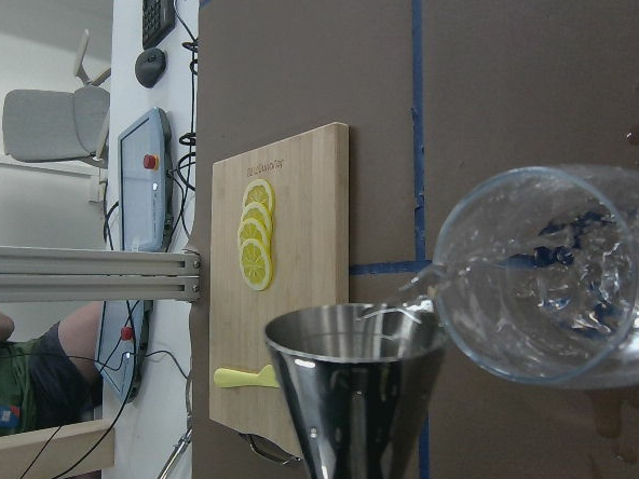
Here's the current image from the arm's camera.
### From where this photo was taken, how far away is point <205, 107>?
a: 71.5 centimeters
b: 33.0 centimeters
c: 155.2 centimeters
a

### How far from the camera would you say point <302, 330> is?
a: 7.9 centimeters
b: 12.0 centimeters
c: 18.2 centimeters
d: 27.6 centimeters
c

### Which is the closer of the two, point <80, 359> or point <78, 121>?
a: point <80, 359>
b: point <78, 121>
a

